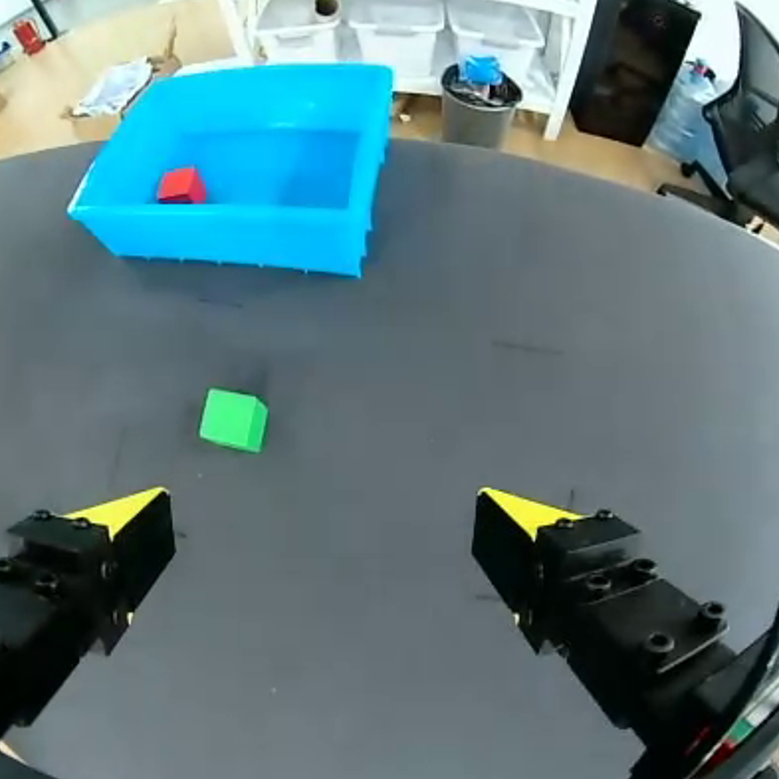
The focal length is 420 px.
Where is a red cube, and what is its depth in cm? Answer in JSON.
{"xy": [181, 185], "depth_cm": 29.9}
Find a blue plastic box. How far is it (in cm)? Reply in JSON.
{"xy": [282, 143], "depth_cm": 34.0}
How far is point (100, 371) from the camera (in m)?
0.281
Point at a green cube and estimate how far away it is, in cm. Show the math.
Position in the image: (234, 417)
Endpoints: (229, 447), (240, 393)
Span in the image = √((240 − 229)² + (447 − 393)²) = 55 px
Physical span ≈ 3.2 cm
Distance from the camera = focal length × physical span / span in the image = 420 × 3.2 / 55 = 24.4 cm
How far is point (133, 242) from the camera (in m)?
0.289
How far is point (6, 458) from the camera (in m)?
0.260
